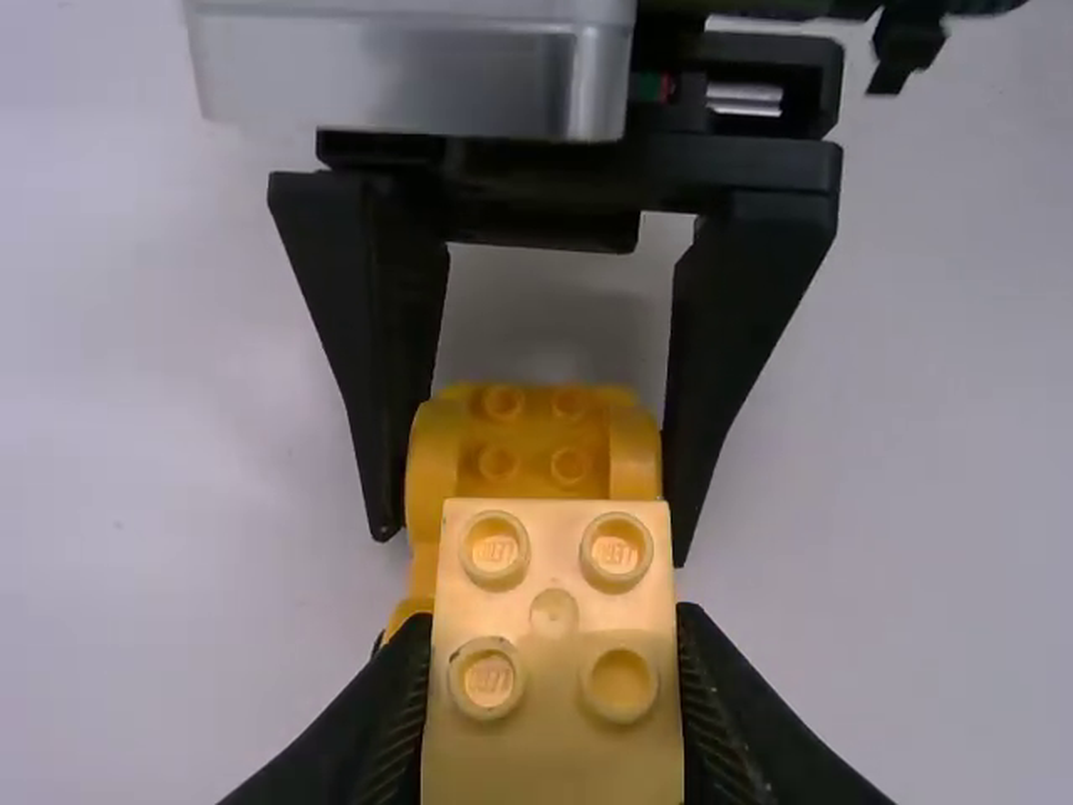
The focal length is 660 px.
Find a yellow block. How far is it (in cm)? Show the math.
Location: (554, 678)
Edge pixels: (433, 651), (676, 651)
Span in the image = 676 - 433 = 243 px
Real span ≈ 3.1 cm
Depth = focal length × real span / span in the image = 660 × 3.1 / 243 = 8.4 cm
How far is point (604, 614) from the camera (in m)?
0.084
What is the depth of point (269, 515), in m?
0.167
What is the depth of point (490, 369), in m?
0.189
